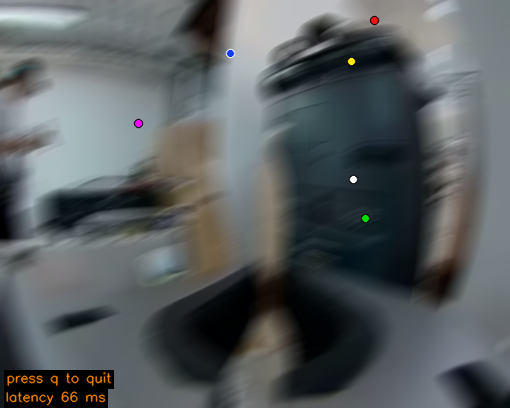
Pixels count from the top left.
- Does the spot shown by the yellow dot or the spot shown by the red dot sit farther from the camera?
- The spot shown by the red dot.
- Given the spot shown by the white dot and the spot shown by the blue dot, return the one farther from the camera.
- The spot shown by the blue dot.
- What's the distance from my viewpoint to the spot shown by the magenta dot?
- ~2.478m.
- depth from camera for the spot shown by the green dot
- ~0.396m.
